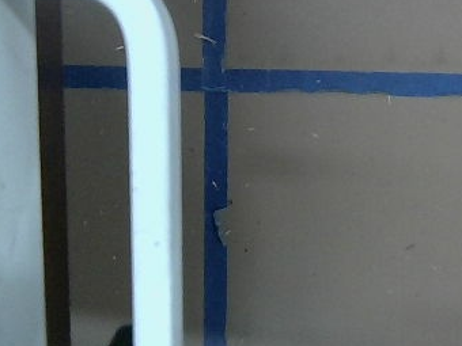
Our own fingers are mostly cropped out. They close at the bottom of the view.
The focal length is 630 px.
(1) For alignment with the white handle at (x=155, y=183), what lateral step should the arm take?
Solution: Left: 4.2 centimetres
